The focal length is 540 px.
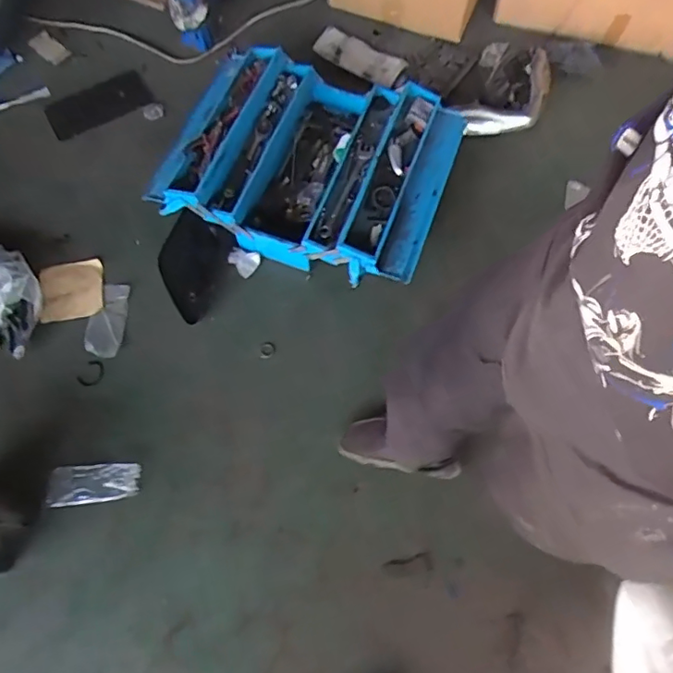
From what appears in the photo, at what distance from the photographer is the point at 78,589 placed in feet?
3.572

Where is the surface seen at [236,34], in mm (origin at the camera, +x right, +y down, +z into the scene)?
(-293, -882, 1584)

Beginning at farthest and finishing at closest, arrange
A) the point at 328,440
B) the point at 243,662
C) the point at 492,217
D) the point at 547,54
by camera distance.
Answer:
1. the point at 547,54
2. the point at 492,217
3. the point at 328,440
4. the point at 243,662

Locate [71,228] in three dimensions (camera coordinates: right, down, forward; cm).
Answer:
(-64.1, -26.0, 131.1)

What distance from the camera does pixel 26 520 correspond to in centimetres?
108.9

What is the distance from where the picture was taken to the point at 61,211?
132.2 centimetres

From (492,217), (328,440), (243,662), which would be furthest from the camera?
(492,217)

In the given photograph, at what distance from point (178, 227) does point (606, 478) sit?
1129mm

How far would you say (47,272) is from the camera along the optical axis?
1274mm

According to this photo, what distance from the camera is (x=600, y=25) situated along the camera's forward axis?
1.525 m

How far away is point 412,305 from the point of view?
4.221 ft

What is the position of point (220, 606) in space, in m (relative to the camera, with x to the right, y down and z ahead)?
(-0.227, 0.529, 1.061)

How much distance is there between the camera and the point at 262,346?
4.199 ft

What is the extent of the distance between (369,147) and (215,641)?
1.145 m

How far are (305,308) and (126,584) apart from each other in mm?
700

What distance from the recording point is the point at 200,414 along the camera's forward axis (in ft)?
4.110

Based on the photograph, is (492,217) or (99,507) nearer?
(99,507)

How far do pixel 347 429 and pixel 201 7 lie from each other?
45.63 inches

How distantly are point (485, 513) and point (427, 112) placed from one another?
959mm

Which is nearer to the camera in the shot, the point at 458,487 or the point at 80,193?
the point at 458,487

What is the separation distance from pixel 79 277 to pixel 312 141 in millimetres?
670

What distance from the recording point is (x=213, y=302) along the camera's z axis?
4.283ft
